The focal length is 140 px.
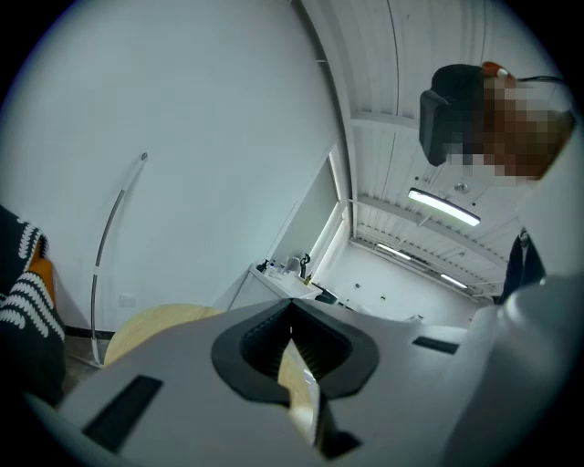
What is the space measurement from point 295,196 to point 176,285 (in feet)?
4.009

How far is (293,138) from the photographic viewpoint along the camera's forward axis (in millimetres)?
1010

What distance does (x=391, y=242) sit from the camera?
143.17 inches

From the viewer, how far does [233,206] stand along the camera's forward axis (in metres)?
0.837

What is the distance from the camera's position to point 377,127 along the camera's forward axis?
1.154m

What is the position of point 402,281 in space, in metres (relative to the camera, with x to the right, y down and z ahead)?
(3.903, 1.689, 3.872)

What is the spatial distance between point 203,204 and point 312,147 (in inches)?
45.85

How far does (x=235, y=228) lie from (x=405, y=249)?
4643mm

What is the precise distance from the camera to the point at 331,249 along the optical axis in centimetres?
355.6

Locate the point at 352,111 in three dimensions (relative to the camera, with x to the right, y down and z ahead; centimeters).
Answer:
(71.1, -139.7, 119.6)

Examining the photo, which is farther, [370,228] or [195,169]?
[370,228]

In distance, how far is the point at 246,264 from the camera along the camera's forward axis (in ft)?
3.714

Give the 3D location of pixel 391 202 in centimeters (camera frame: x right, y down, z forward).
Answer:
(205.5, -63.7, 242.6)

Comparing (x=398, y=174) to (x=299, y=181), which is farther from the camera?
(x=398, y=174)

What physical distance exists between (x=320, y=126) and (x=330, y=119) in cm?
27.9

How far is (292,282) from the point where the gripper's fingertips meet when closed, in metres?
1.567

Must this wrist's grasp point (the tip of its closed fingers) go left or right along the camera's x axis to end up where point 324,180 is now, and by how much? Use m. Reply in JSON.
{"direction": "right", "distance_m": 0.508}

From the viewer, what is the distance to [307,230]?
2.108 m

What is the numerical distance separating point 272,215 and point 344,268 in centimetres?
438.4

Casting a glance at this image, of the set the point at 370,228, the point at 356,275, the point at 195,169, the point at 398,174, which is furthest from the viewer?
the point at 356,275

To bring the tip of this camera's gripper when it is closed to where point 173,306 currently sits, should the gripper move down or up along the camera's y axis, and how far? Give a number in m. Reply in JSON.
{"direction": "down", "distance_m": 0.213}

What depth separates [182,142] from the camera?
0.469 m

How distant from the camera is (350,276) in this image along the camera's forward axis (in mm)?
4563

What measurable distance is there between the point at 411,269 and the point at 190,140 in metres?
5.864

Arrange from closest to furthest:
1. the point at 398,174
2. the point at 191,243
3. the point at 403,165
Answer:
the point at 191,243 → the point at 403,165 → the point at 398,174

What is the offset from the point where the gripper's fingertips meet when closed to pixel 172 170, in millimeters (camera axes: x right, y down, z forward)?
(-553, -344, 374)

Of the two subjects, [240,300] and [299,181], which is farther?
[299,181]
